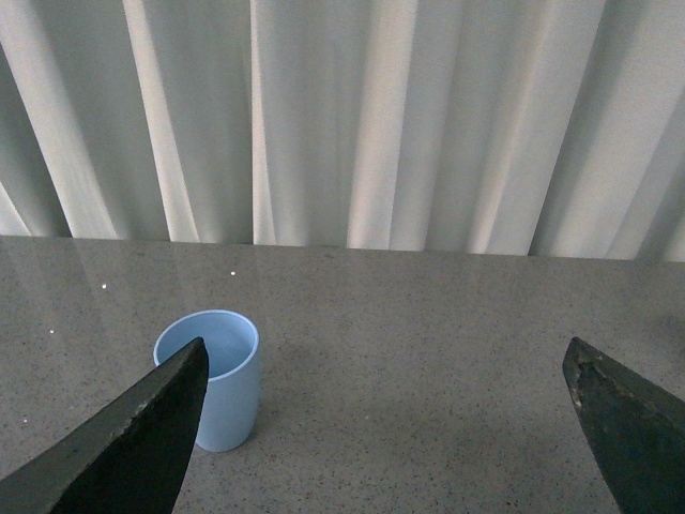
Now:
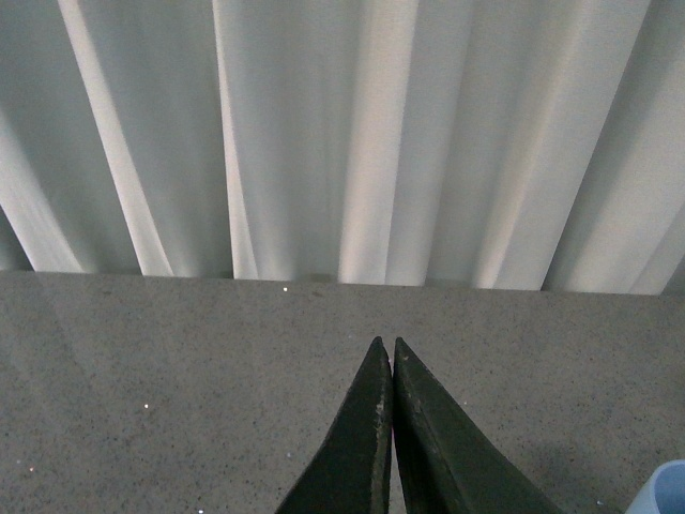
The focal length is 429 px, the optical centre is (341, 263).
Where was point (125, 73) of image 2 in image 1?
[173, 53]
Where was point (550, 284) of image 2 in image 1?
[536, 250]
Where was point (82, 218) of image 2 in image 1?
[120, 188]
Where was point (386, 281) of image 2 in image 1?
[390, 246]
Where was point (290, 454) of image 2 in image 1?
[312, 369]
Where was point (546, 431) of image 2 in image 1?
[531, 354]
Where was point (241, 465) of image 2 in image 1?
[270, 376]
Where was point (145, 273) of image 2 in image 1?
[173, 239]
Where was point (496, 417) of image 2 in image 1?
[488, 344]
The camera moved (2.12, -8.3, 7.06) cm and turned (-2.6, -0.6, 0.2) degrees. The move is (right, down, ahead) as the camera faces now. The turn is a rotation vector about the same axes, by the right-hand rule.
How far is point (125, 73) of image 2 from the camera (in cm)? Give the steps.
Match in image 1: (173, 53)
Lens distortion: small
With the camera's turn undone = (173, 53) rotated by (2.6, 0.6, -0.2) degrees = (173, 30)
Parallax in x = 173 - 125 = 48 px
Pixels from centre = 173 - 341 = -168 px
Depth = (focal length * move right - pixels from centre * move ahead) / parallax = (429 * 2.12 - (-168) * 7.06) / 48 = (909.48 - (-1186.08)) / 48 = 2095.56 / 48 = 43.7 cm
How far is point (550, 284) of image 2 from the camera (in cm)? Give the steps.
Match in image 1: (536, 250)
Lens distortion: small
With the camera's turn undone = (536, 250) rotated by (2.6, 0.6, -0.2) degrees = (542, 230)
Parallax in y = 230 - 284 = -54 px
Pixels from centre = 230 - 263 = -33 px
Depth = (focal length * move down - pixels from centre * move ahead) / parallax = (429 * (-8.3) - (-33) * 7.06) / (-54) = (-3560.7 - (-232.98)) / (-54) = -3327.72 / (-54) = 61.6 cm
